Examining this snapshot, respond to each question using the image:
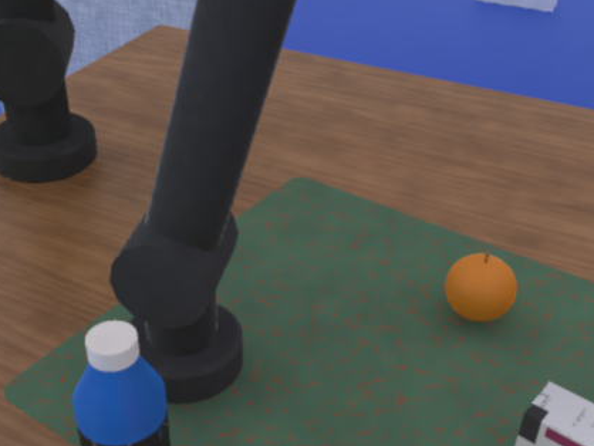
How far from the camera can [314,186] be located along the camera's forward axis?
902mm

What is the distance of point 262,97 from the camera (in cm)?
50.2

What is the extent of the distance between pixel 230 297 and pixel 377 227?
0.188m

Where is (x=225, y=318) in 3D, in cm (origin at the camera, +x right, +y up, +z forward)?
(-5.9, -7.9, 65.6)

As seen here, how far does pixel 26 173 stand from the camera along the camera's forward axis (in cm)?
88.3

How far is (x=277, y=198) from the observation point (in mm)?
880

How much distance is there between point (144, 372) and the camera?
47.3cm

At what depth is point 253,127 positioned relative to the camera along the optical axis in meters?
0.516

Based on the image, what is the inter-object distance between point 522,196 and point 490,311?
0.816ft

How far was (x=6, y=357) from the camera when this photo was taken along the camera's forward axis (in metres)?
0.660

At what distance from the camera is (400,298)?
0.740 meters

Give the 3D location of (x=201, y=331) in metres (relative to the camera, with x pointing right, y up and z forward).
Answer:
(-0.074, -0.084, 0.612)
